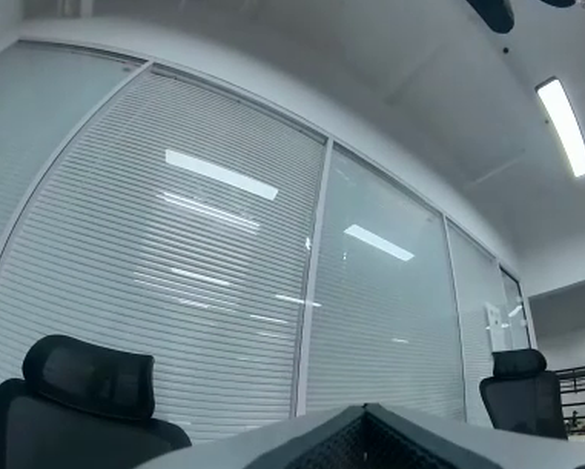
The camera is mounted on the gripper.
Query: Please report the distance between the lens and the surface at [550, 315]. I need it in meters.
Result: 2.961 meters.
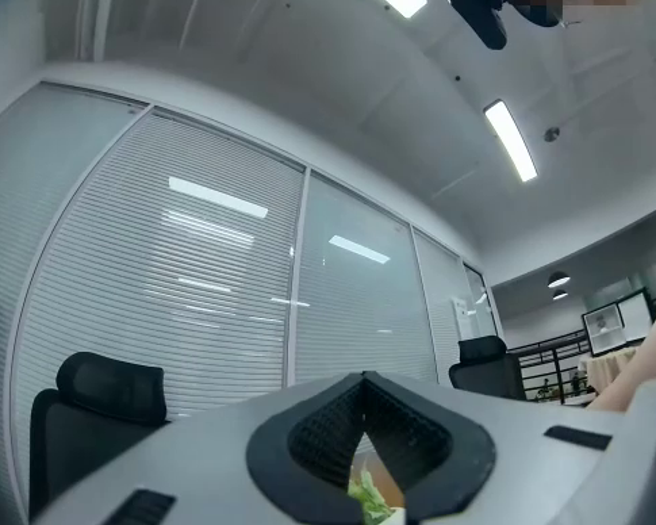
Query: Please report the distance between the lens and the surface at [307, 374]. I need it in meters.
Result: 0.794 meters.
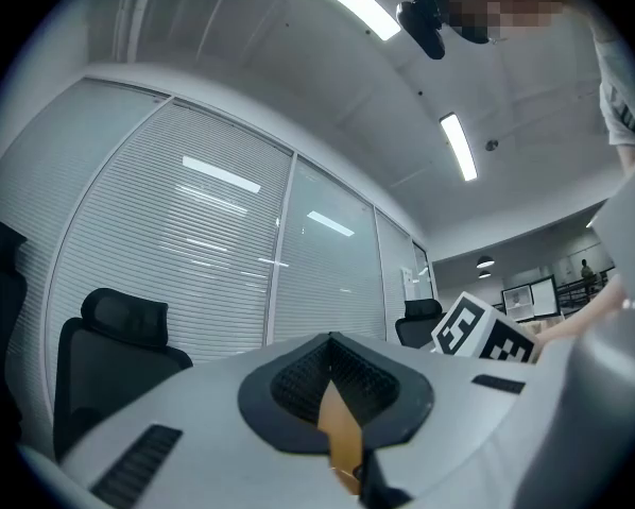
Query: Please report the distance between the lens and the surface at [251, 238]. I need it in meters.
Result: 0.808 meters.
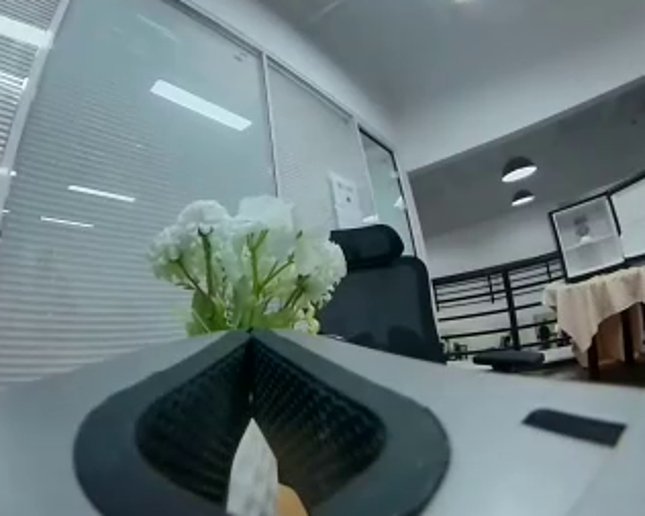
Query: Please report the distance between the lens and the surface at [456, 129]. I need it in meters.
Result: 2.897 meters.
